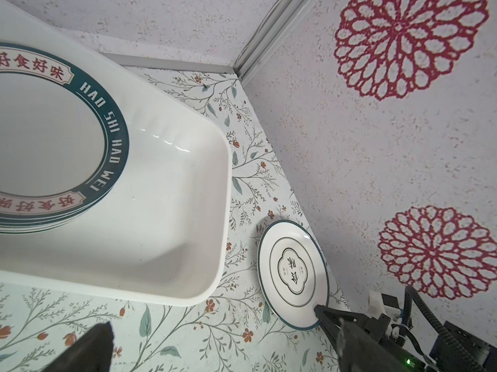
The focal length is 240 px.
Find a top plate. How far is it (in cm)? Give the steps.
Position in the image: (16, 133)
Opposite edges: (16, 44), (16, 224)
Span in the image = 224 - 44 = 180 px
Real span ≈ 17.6 cm
Depth = focal length * real span / span in the image = 240 * 17.6 / 180 = 23.5 cm
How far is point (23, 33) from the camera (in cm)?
24.8
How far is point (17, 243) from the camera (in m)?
0.234
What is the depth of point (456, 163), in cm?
38.6
